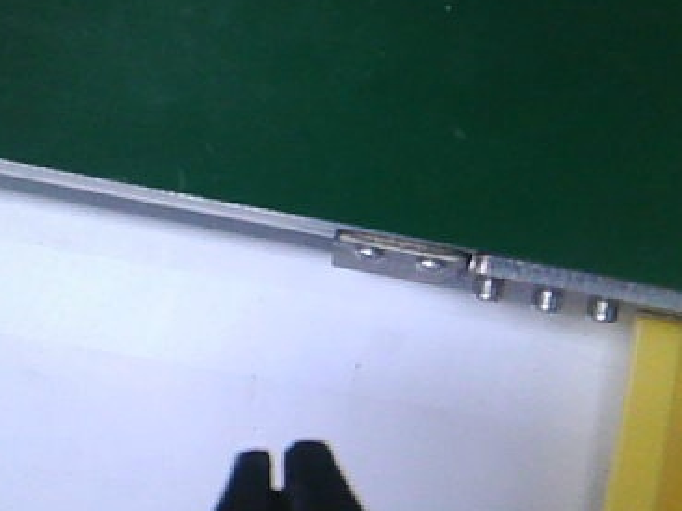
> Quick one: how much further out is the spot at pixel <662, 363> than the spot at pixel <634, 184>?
It's 3.7 cm farther away.
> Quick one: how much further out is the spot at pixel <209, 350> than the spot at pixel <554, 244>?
It's 6.5 cm farther away.
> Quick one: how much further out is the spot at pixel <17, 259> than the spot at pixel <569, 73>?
It's 6.1 cm farther away.
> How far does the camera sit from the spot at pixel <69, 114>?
It's about 22.2 cm away.
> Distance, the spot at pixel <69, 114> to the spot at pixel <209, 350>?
Around 9.6 cm.
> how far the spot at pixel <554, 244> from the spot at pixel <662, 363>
About 6.3 cm.
